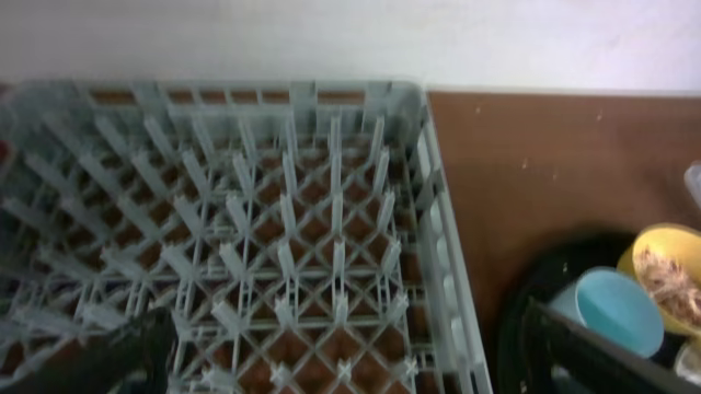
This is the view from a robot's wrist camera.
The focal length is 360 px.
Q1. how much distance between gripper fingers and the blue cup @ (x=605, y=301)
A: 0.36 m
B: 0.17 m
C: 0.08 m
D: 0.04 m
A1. A

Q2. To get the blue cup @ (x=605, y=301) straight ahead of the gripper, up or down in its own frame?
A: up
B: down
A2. B

